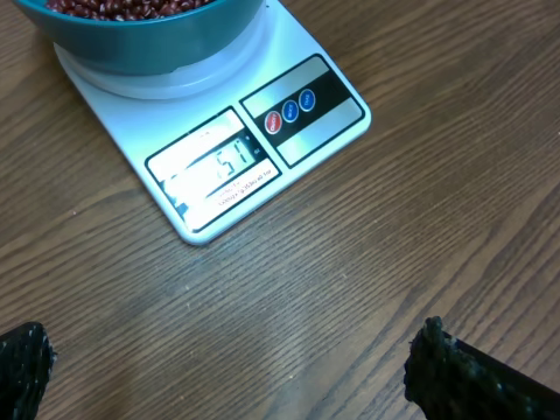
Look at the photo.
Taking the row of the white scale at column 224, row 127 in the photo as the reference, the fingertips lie below it.
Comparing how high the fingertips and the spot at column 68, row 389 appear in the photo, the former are higher.
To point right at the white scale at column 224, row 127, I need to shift 0.8 cm to the left and 1.3 cm up.
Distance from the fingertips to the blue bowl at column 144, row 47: 15.0 cm.
